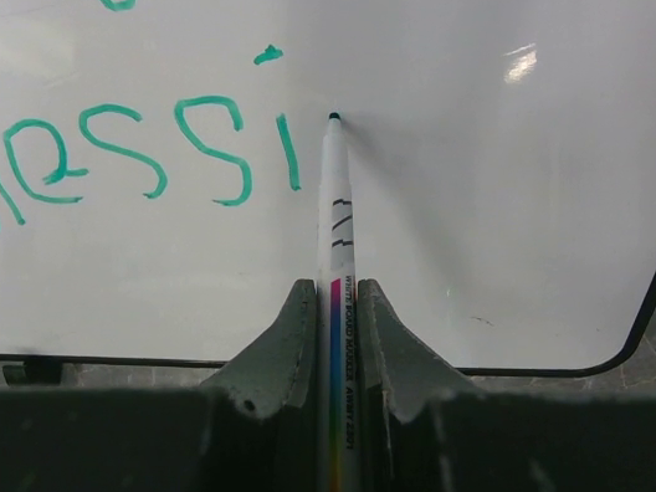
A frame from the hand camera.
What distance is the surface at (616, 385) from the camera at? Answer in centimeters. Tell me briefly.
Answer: Around 27.5 cm.
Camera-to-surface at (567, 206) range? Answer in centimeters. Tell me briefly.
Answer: Somewhere near 19.3 cm.
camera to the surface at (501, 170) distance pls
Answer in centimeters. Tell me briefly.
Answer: 18.7 cm, roughly.
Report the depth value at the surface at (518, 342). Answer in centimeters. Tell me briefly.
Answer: 24.8 cm or so.
